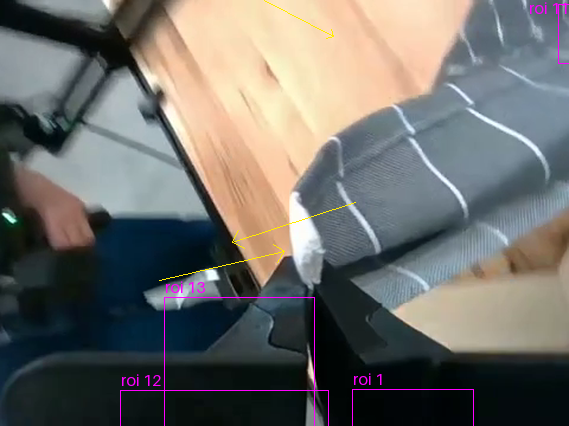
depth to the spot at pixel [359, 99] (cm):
44
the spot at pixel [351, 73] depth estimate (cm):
44
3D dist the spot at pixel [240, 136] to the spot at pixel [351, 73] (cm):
17
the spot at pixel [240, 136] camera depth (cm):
53
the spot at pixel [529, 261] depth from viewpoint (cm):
37
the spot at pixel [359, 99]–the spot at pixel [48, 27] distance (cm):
43
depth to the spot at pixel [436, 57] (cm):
40
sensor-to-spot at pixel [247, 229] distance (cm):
54
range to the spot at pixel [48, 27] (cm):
51
